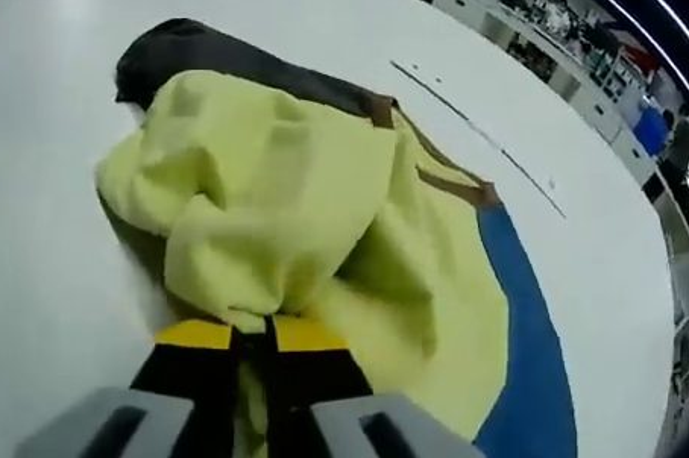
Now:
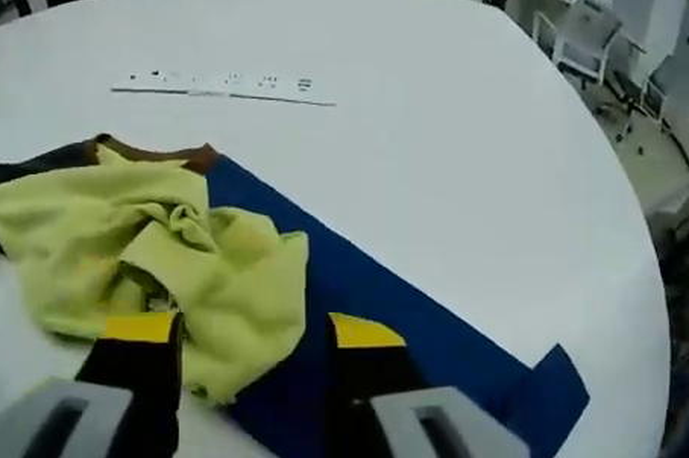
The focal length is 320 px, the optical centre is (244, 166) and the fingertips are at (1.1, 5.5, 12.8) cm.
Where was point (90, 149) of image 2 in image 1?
[381, 106]
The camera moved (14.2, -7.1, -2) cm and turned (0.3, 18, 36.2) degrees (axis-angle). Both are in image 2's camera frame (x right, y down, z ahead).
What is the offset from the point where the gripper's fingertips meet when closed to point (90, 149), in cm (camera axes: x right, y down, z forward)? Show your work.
Match in image 1: (381, 106)
Lens distortion: too large to triangulate
Depth by eye ≈ 29.8 cm
Right of the camera ≈ -15.7 cm
Down from the camera ≈ -1.7 cm
Offset = (right, down, depth) − fingertips = (-15.7, -1.7, 29.8) − (1.1, 5.5, 12.8) = (-16.8, -7.2, 17.0) cm
Would the fingertips close on that exact spot? no
